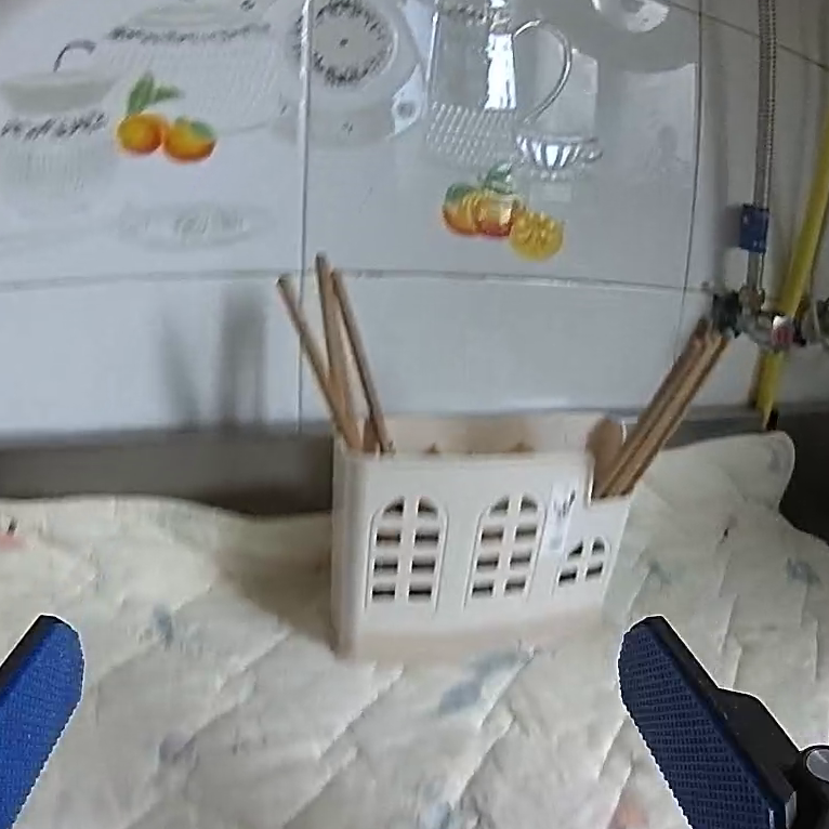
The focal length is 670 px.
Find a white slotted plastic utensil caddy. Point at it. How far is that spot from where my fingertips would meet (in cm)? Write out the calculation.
Where the fingertips would meet: pixel (350, 607), depth: about 13.1 cm
White slotted plastic utensil caddy: pixel (472, 545), depth: about 38.6 cm
Forward = object depth - fingertip depth = 38.6 - 13.1 = 25.5 cm
Right of the fingertips: about 7.1 cm
Down from the fingertips: about 3.2 cm
Total distance = sqrt(forward^2 + right^2 + down^2) = sqrt(25.5^2 + 7.1^2 + 3.2^2) = 26.7 cm
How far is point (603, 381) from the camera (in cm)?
53.7
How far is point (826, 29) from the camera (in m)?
0.457
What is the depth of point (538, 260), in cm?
48.5
